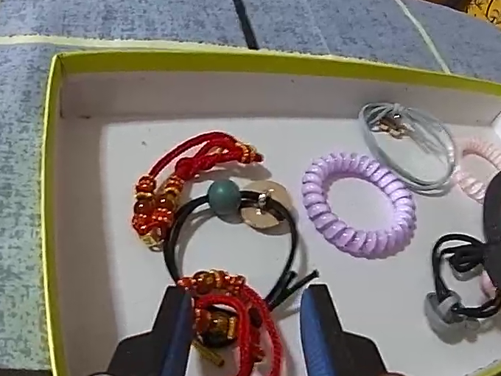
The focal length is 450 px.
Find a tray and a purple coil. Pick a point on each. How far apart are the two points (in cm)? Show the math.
Tray: pixel (117, 109), depth ~ 18.9 cm
Purple coil: pixel (379, 242), depth ~ 17.9 cm
Offset in the image plane ~ 12.3 cm
Depth offset = 18.9 - 17.9 = 1.0 cm
Straight-line distance = sqrt(offset in the image plane**2 + depth offset**2) = sqrt(12.3**2 + 1.0**2) = 12.3 cm
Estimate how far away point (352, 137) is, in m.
0.224
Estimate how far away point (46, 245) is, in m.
0.114
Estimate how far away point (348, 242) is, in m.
0.175
